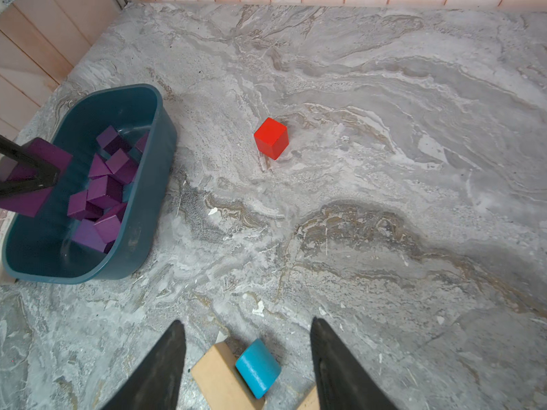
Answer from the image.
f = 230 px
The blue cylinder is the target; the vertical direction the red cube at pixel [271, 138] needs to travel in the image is down.
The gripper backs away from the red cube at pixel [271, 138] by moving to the left.
